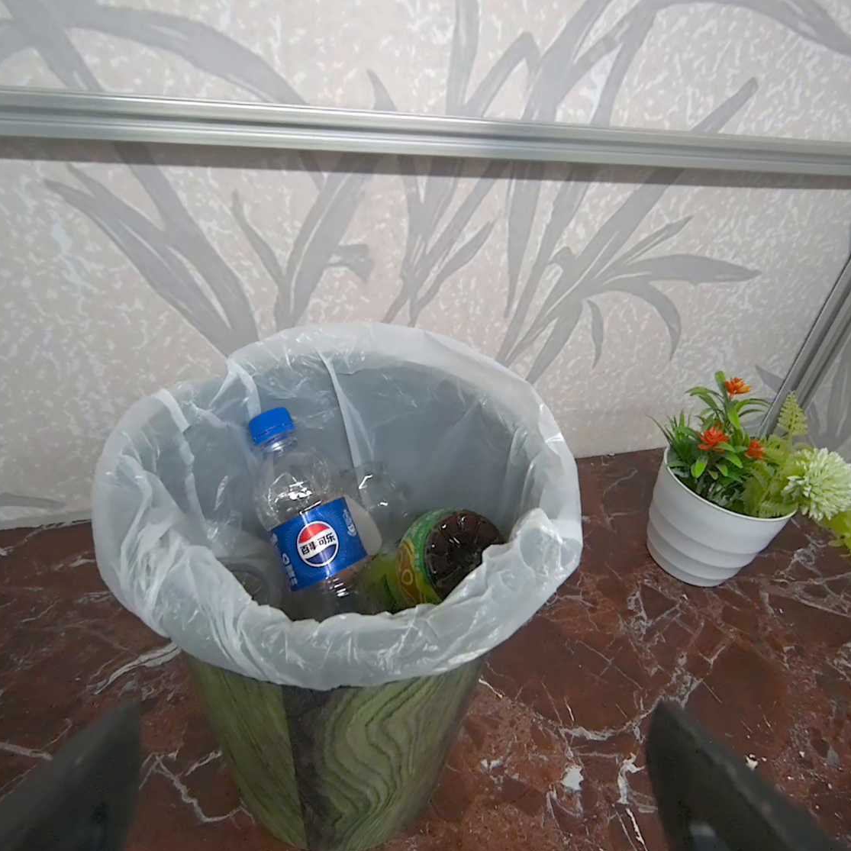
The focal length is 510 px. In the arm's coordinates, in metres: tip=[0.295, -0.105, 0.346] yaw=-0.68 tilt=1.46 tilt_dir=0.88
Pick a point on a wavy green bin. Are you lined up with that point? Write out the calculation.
Wavy green bin: pixel (336, 764)
Where the gripper would land, going straight down: below the image
Gap right in the image ≈ -0.013 m
Gap up in the image ≈ 0.087 m
Image right, in the arm's axes = (cos(yaw), sin(yaw)) = (cos(-0.68), sin(-0.68)) = (0.778, -0.629)
Image up, in the arm's axes = (-sin(yaw), cos(yaw)) = (0.629, 0.778)
Move = gap right × image right + gap up × image up = -0.013 × (0.778, -0.629) + 0.087 × (0.629, 0.778) = (0.045, 0.076) m
New position = tip + move = (0.295, -0.105) + (0.045, 0.076) = (0.340, -0.029) m
Length of the move = √(0.045² + 0.076²) = 0.088 m
Lined up (within 0.02 m)? 0.088 ≥ 0.02, so no
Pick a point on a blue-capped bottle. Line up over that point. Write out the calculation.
Blue-capped bottle: pixel (308, 526)
Where the gripper would land, going straight down: below the image
Gap right in the image ≈ -0.041 m
Gap up in the image ≈ 0.203 m
Image right, in the arm's axes = (cos(yaw), sin(yaw)) = (cos(-0.68), sin(-0.68)) = (0.778, -0.629)
Image up, in the arm's axes = (-sin(yaw), cos(yaw)) = (0.629, 0.778)
Move = gap right × image right + gap up × image up = -0.041 × (0.778, -0.629) + 0.203 × (0.629, 0.778) = (0.096, 0.184) m
New position = tip + move = (0.295, -0.105) + (0.096, 0.184) = (0.391, 0.079) m
Length of the move = √(0.096² + 0.184²) = 0.208 m
Lined up already (within 0.02 m)? 0.208 ≥ 0.02, so no
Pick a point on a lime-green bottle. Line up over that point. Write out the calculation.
Lime-green bottle: pixel (417, 569)
Where the gripper would land, going straight down: below the image
Gap right in the image ≈ 0.027 m
Gap up in the image ≈ 0.161 m
Image right, in the arm's axes = (cos(yaw), sin(yaw)) = (cos(-0.68), sin(-0.68)) = (0.778, -0.629)
Image up, in the arm's axes = (-sin(yaw), cos(yaw)) = (0.629, 0.778)
Move = gap right × image right + gap up × image up = 0.027 × (0.778, -0.629) + 0.161 × (0.629, 0.778) = (0.122, 0.108) m
New position = tip + move = (0.295, -0.105) + (0.122, 0.108) = (0.417, 0.003) m
Length of the move = √(0.122² + 0.108²) = 0.163 m
Lined up already (within 0.02 m)? 0.163 ≥ 0.02, so no
